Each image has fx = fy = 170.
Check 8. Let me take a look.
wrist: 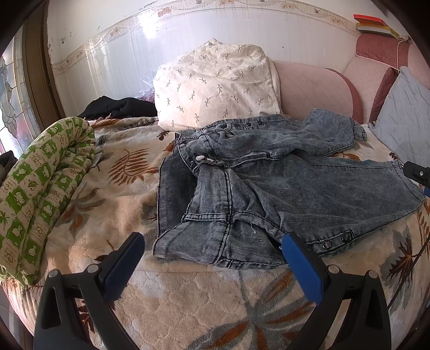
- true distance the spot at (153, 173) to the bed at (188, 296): 236mm.
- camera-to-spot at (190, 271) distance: 170mm.
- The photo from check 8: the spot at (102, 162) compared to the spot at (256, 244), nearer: The spot at (256, 244).
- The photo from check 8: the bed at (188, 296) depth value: 147mm.
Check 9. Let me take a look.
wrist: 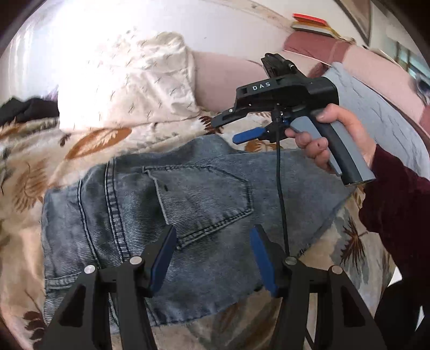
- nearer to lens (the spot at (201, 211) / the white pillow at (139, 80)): The spot at (201, 211).
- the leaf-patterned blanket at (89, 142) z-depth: 271mm.
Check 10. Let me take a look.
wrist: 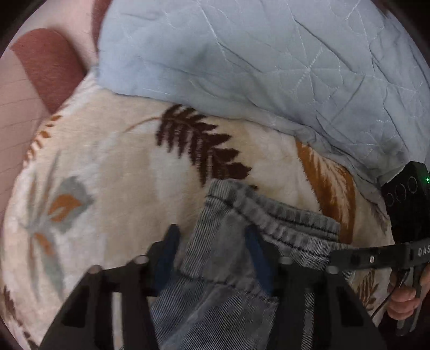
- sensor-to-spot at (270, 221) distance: 121mm.
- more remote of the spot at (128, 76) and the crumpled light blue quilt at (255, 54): The spot at (128, 76).
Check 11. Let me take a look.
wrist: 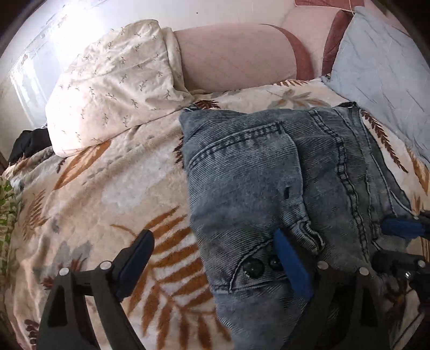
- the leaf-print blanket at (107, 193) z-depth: 193mm.
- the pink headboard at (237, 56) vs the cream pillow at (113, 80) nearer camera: The cream pillow.
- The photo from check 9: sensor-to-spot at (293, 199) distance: 224mm.
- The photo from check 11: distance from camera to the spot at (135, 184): 196mm.
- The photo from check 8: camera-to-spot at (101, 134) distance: 461mm.
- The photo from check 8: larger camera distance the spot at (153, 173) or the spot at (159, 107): The spot at (159, 107).
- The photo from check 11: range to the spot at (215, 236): 104mm.
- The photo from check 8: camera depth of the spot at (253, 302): 136mm.
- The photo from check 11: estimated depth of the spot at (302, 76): 375mm.
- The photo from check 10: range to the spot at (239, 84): 144mm.
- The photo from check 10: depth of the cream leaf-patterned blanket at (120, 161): 139mm.
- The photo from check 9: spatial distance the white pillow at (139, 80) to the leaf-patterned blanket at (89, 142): 174mm.
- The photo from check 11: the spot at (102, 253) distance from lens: 141mm.
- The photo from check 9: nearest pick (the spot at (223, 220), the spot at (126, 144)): The spot at (223, 220).
